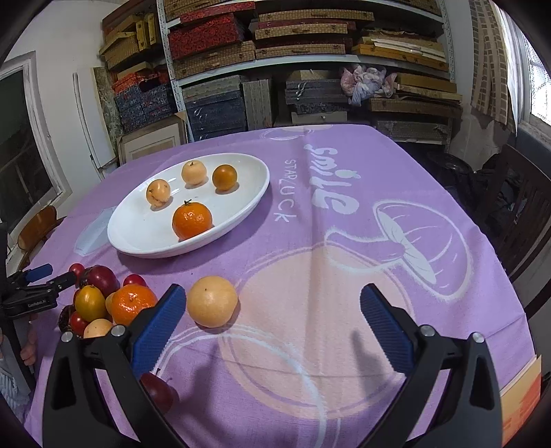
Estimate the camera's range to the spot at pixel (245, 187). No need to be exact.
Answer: About 31 centimeters
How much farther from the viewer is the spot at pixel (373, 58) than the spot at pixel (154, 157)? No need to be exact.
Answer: About 23 centimeters
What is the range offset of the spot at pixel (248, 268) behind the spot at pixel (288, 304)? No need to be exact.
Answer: About 4 centimeters
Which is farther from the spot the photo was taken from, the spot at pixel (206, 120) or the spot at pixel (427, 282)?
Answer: The spot at pixel (206, 120)
